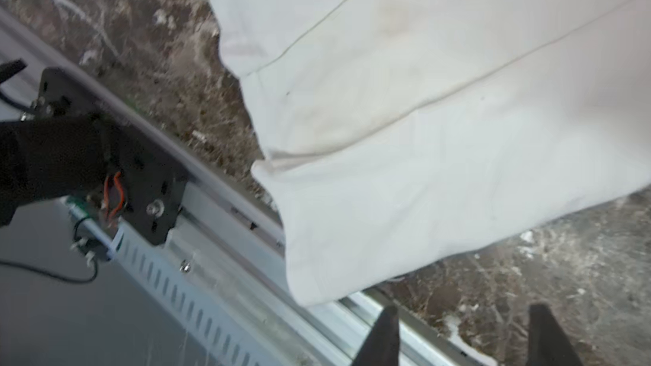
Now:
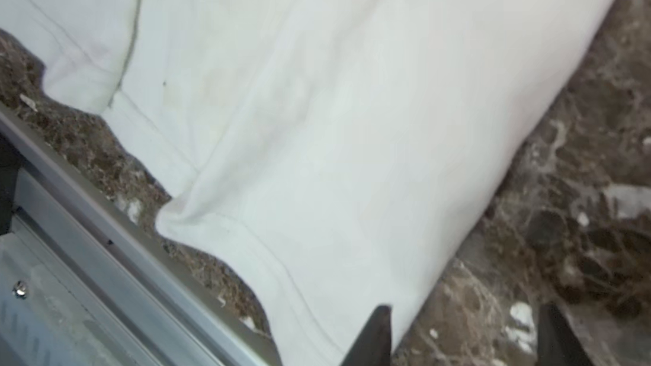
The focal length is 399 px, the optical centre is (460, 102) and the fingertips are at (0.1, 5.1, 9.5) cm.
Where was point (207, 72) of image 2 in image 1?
[313, 106]
